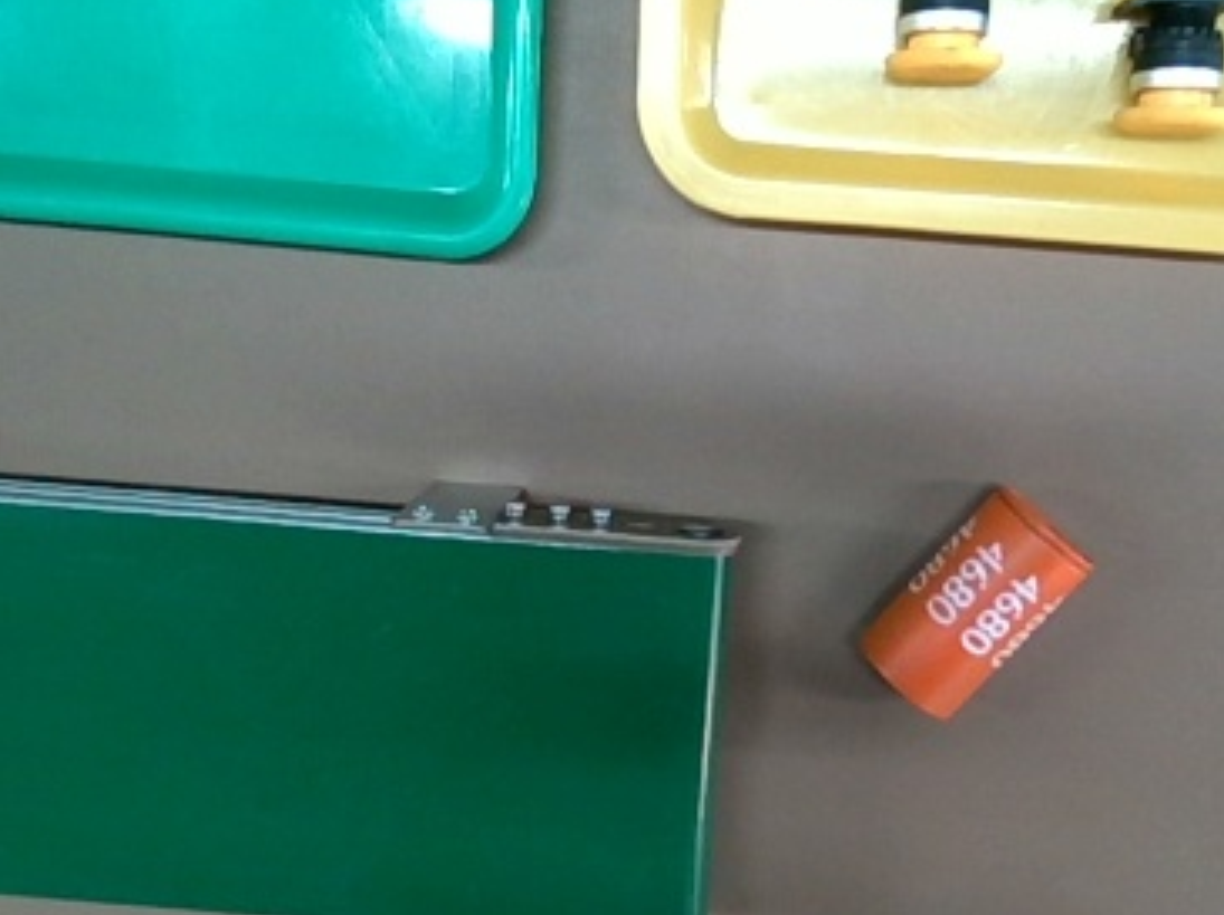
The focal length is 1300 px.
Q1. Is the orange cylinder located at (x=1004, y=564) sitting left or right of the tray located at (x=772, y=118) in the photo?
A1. right

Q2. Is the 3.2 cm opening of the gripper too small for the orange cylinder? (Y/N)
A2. Y

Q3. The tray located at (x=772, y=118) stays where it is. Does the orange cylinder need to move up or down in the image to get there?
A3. up

